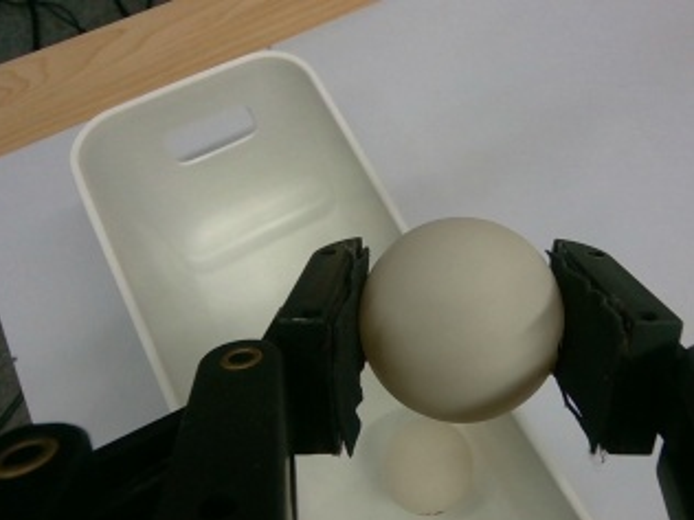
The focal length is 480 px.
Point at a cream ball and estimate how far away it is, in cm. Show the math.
Location: (462, 312)
Edges: (462, 218), (462, 422)
Span in pixels = 422 - 218 = 204 px
True span ~ 4.0 cm
Distance = focal length * true span / span in pixels = 480 * 4.0 / 204 = 9.4 cm
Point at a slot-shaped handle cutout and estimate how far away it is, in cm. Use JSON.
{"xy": [220, 130], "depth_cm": 29.3}
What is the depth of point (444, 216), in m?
0.276
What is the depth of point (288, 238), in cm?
26.8
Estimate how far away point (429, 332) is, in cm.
8.6
